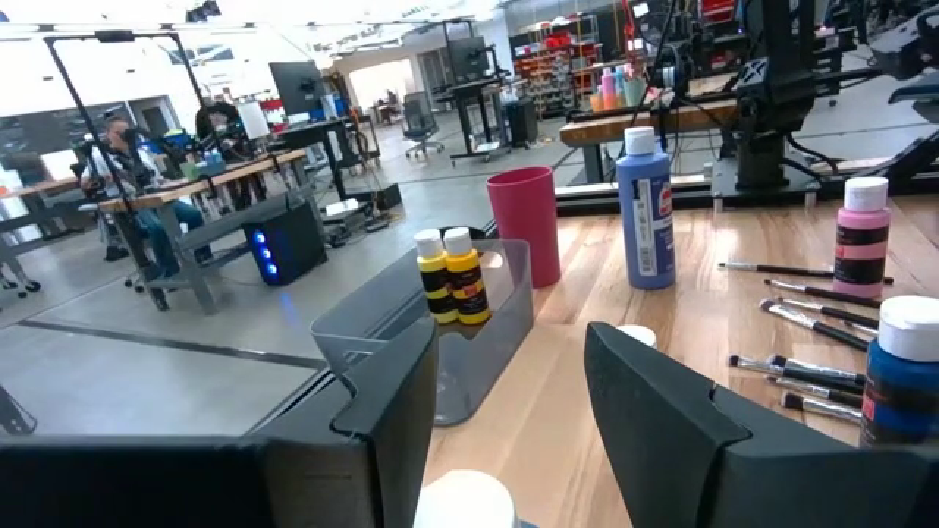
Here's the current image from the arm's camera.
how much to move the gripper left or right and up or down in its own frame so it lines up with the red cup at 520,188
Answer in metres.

Right 0.039 metres / down 0.038 metres.

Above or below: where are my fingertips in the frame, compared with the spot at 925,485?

Above.

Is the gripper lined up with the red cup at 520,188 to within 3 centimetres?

No.

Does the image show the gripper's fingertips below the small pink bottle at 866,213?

Yes.

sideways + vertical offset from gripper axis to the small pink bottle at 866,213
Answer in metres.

Right 0.305 metres / down 0.032 metres.

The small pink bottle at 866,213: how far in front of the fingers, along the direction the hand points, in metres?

~0.275 metres.

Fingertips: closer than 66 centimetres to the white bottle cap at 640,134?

Yes.

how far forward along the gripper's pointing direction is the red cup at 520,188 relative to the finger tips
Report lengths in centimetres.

~41.0 centimetres.

